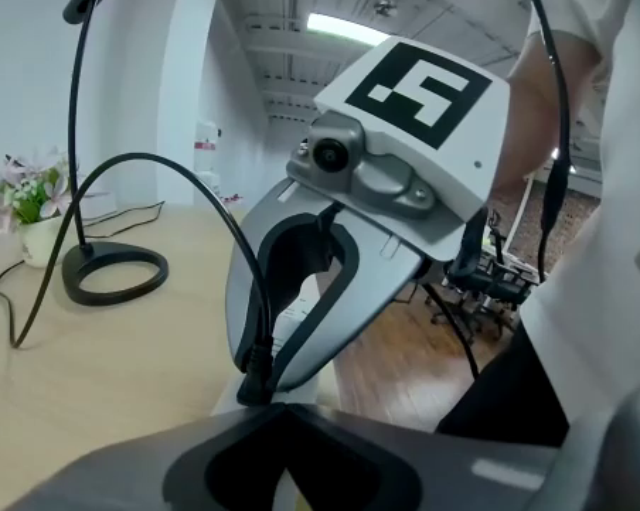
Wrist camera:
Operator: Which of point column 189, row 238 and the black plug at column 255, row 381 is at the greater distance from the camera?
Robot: Point column 189, row 238
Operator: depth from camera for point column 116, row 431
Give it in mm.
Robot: 66 mm
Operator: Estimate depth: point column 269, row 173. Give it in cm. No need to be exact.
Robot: 417 cm
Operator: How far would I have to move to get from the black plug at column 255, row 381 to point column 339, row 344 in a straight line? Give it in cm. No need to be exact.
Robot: 5 cm
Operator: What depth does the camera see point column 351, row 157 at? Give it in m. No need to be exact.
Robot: 0.12 m
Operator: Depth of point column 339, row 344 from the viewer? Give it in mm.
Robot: 108 mm
